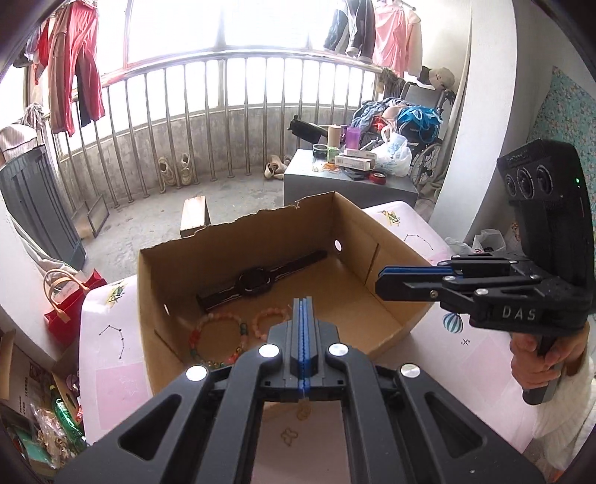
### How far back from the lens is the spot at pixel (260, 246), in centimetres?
32.7 cm

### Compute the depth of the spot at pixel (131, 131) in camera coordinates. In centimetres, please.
107.6 cm

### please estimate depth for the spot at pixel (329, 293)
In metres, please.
0.331 m

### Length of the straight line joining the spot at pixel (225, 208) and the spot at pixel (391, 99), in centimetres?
130.3 cm

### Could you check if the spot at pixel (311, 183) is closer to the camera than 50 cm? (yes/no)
no

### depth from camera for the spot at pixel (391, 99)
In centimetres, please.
118.5 cm

